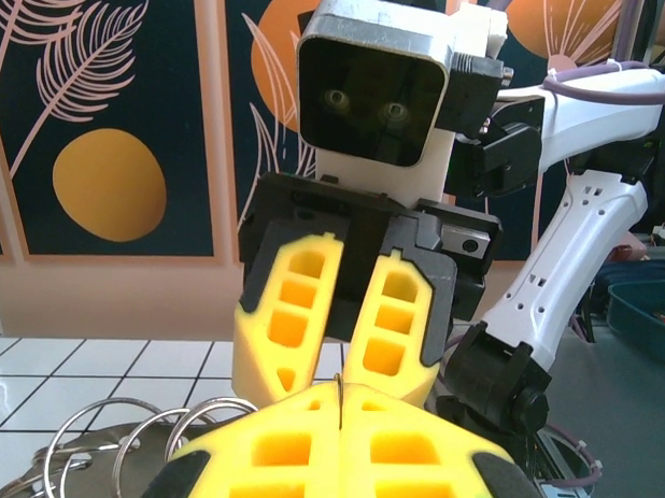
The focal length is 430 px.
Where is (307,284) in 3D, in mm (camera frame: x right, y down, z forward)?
(-8, 11, 130)

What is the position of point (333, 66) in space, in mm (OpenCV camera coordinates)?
(0, -51, 118)

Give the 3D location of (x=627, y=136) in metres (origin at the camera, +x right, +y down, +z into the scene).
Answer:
(0.253, -0.097, 0.360)

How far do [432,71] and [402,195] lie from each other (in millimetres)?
63

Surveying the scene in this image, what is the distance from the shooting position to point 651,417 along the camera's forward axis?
51.8cm

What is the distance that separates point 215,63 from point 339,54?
0.565 m

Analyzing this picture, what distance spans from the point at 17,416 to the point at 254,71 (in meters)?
0.536

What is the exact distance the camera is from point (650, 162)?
0.378 metres

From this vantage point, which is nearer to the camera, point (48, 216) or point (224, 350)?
point (224, 350)

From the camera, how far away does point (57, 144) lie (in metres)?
0.646

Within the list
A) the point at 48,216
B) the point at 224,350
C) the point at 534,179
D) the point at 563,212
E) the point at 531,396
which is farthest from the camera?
the point at 48,216

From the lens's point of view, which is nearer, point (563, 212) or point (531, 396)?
point (531, 396)

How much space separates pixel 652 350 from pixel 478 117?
69.0cm

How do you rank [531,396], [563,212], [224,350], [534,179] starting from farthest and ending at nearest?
1. [224,350]
2. [563,212]
3. [531,396]
4. [534,179]

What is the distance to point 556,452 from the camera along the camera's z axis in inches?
18.03

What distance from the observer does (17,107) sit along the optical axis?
24.72 inches

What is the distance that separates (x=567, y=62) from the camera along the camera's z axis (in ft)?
2.049

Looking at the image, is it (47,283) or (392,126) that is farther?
(47,283)

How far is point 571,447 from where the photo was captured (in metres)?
0.460

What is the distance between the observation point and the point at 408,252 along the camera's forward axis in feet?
0.463

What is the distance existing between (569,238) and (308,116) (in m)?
0.346

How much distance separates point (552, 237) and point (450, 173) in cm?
21.0

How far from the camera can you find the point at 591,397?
0.553 meters
